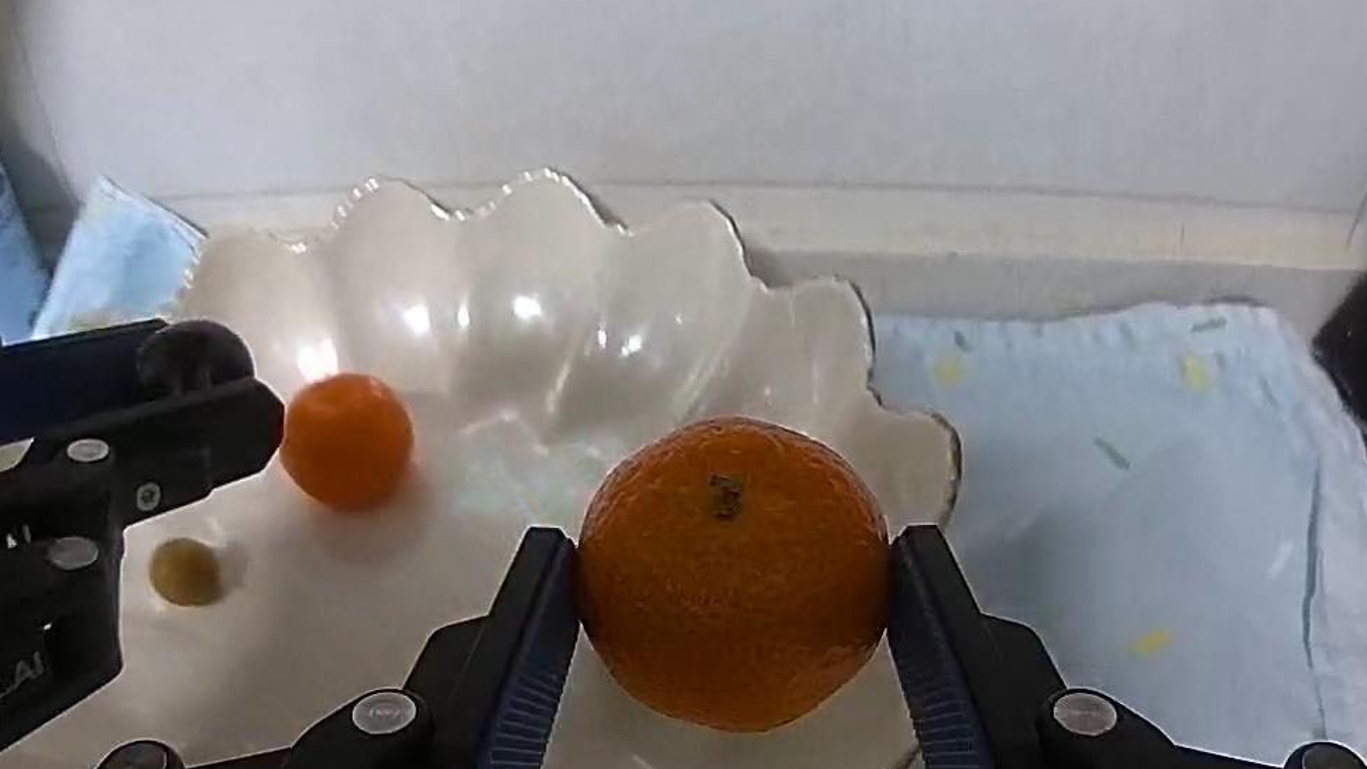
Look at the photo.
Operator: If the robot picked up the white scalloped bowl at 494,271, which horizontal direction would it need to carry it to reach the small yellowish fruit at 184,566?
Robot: left
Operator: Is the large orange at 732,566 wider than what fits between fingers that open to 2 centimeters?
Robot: Yes
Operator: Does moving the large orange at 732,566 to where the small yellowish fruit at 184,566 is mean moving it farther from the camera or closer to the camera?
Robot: farther
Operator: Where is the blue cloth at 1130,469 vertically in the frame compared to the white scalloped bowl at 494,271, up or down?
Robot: down
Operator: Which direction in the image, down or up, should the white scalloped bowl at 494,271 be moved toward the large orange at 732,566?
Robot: down
